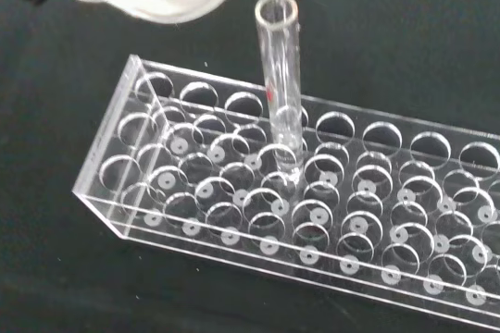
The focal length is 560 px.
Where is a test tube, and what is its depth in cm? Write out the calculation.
Position in the image: (280, 83)
Edges: (266, 91), (300, 87)
Size in the image = √((300 − 266)² + (91 − 87)²) = 34 px
Physical size ≈ 1.5 cm
Distance from the camera = focal length × physical size / size in the image = 560 × 1.5 / 34 = 24.7 cm
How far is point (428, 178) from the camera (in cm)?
34.2
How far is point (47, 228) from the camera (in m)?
0.338
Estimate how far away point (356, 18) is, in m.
0.392
